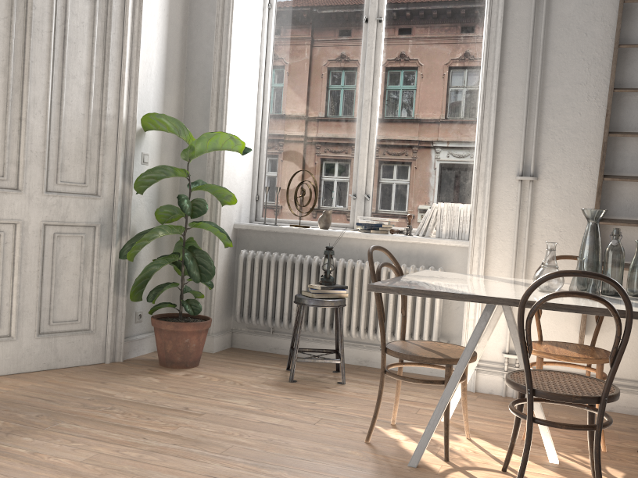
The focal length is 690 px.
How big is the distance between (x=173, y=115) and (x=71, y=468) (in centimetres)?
289

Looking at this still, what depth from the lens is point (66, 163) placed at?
4240 millimetres

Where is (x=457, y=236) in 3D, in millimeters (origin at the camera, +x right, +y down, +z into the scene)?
(938, -19, 4664)

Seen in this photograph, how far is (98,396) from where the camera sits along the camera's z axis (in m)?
3.74

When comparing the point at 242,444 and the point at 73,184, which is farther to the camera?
the point at 73,184

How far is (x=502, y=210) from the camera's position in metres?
4.29

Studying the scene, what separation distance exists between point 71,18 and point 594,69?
3.14 metres

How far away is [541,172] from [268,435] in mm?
2282

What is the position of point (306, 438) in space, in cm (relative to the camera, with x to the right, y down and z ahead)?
(-6, 94, 325)

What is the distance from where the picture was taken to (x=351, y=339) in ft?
16.2

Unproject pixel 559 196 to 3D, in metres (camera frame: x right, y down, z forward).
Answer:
(1.46, -0.26, 4.17)

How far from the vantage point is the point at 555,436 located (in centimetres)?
350

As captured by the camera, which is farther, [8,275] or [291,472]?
[8,275]

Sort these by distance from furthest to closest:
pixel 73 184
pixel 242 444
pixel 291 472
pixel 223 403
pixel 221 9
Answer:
pixel 221 9 > pixel 73 184 > pixel 223 403 > pixel 242 444 > pixel 291 472

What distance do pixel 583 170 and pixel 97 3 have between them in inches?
123

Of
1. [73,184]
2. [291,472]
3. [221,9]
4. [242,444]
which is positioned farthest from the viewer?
[221,9]

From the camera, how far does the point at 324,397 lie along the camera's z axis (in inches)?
158

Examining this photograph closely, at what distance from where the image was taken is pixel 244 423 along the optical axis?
3.42 m

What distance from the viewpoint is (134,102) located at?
4505mm

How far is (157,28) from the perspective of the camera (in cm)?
474

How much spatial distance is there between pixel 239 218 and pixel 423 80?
1.70 metres

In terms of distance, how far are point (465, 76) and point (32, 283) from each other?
316 cm

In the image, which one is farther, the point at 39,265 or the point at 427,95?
the point at 427,95
